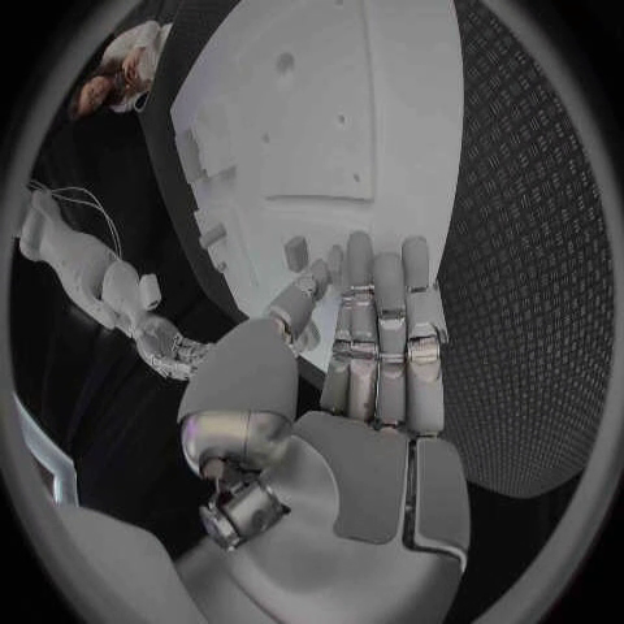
<question>What's the camera depth reading for the spot at (397, 165)?
(a) 125 millimeters
(b) 87 millimeters</question>
<answer>b</answer>
<question>What is the depth value of the board at pixel (325, 130)?
(a) 91 millimeters
(b) 180 millimeters</question>
<answer>a</answer>
<question>Please determine how far apart the spot at (438, 164) and the board at pixel (325, 130) are.
(a) 131 millimeters
(b) 38 millimeters
(c) 70 millimeters
(d) 245 millimeters</question>
<answer>c</answer>
<question>How far away does the spot at (271, 235) sit from the point where this was shot?
(a) 106 millimeters
(b) 187 millimeters</question>
<answer>b</answer>
<question>Tell me the distance from the viewpoint to the spot at (304, 255).
(a) 314 millimeters
(b) 76 millimeters
(c) 154 millimeters</question>
<answer>c</answer>
<question>Looking at this photo, is the spot at (394, 230) or the spot at (434, 199) farther from where the picture was taken?
(a) the spot at (394, 230)
(b) the spot at (434, 199)</question>
<answer>a</answer>
<question>Which one is more in the foreground, the spot at (277, 268) or the spot at (438, 164)?
(a) the spot at (438, 164)
(b) the spot at (277, 268)</question>
<answer>a</answer>
<question>I need the actual distance from the spot at (434, 199) to the spot at (394, 230), not the on-screen one.
(a) 33 millimeters
(b) 58 millimeters
(c) 18 millimeters
(d) 103 millimeters</question>
<answer>a</answer>
